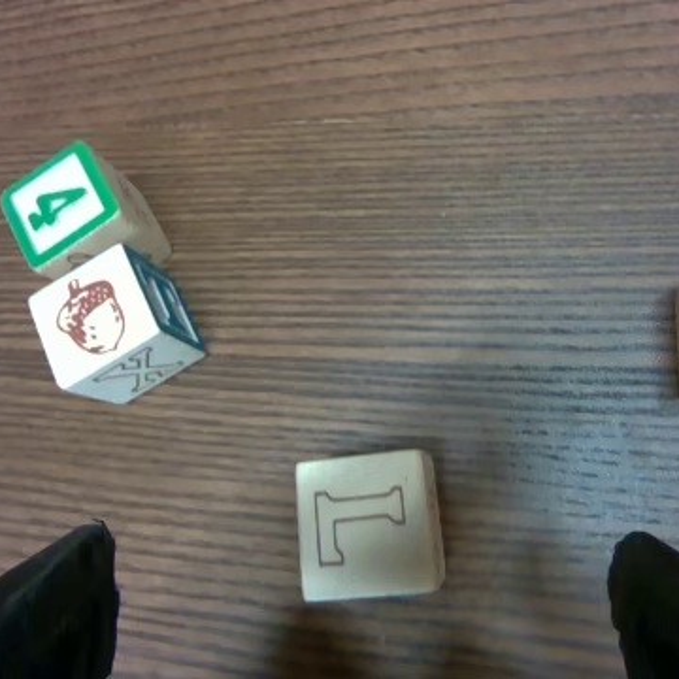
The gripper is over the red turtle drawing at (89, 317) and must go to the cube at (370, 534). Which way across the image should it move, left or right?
right
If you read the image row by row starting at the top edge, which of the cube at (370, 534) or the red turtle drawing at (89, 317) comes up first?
the red turtle drawing
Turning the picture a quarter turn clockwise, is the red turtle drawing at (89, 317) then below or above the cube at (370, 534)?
above
